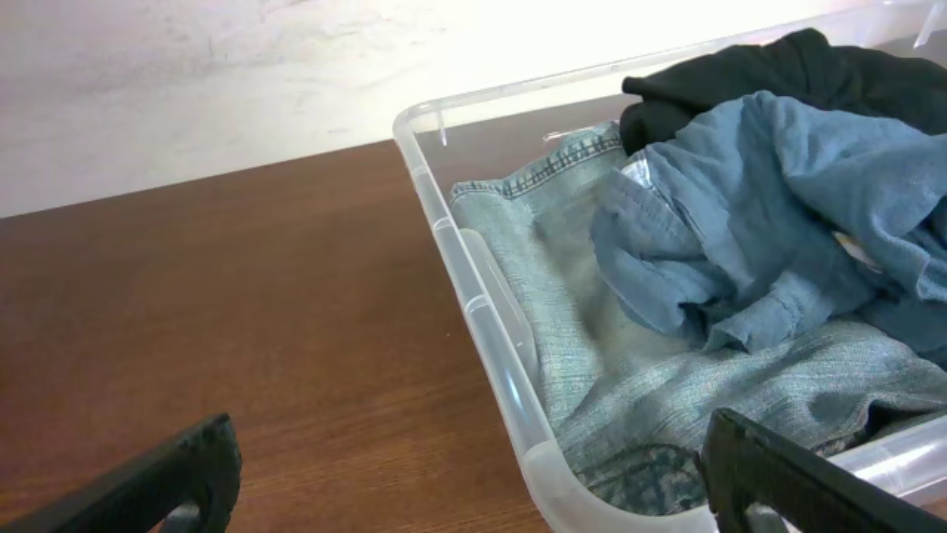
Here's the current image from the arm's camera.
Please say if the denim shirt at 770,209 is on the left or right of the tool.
Right for the denim shirt at 770,209.
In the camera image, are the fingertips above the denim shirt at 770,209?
No.
